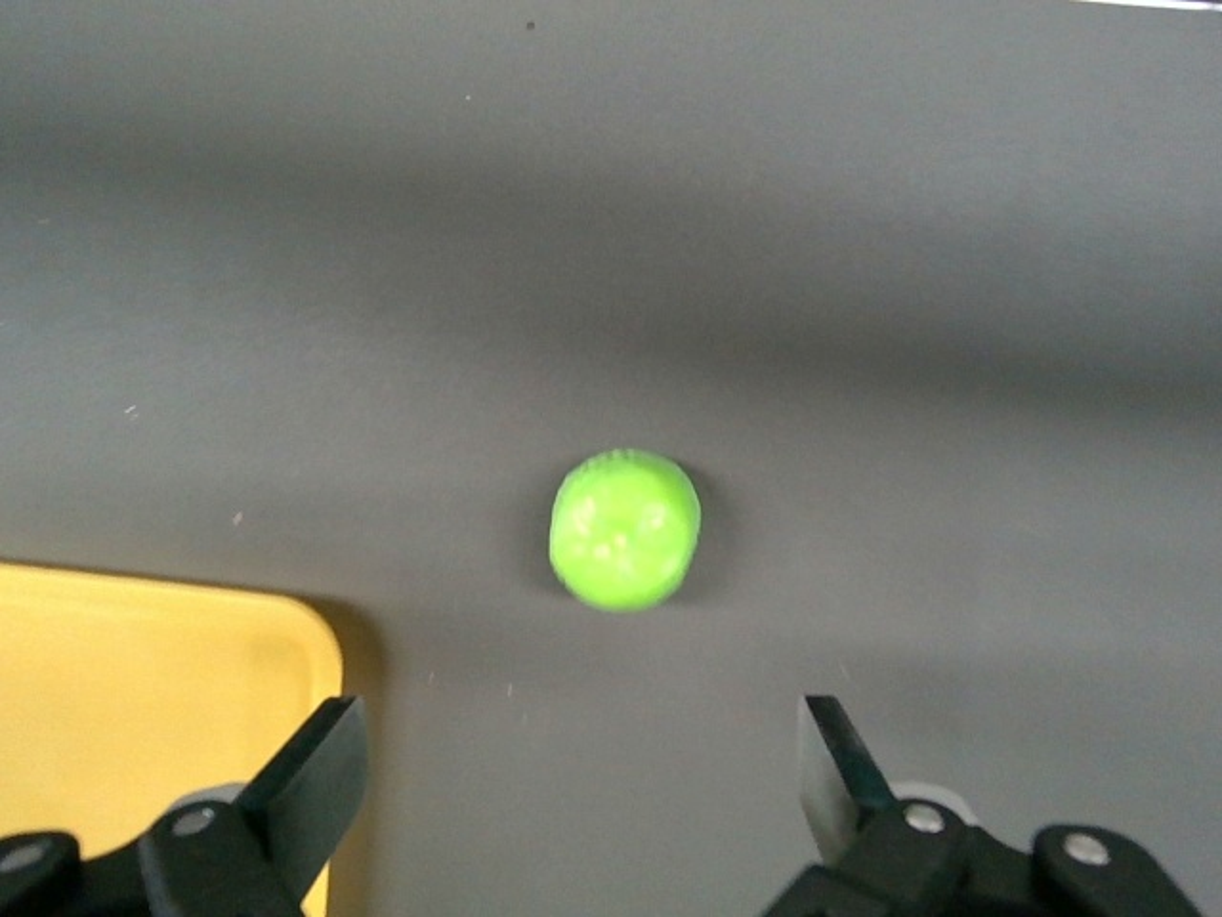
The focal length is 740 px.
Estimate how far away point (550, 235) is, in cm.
36.5
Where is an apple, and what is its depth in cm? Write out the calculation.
Pixel: (625, 532)
Edge pixels: (611, 609), (638, 449)
Apparent span = √((638 − 611)² + (609 − 449)²) = 162 px
Actual span ≈ 7.1 cm
Depth = focal length × actual span ÷ apparent span = 740 × 7.1 ÷ 162 = 32.4 cm
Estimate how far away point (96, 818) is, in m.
0.396
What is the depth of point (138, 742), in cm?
39.2
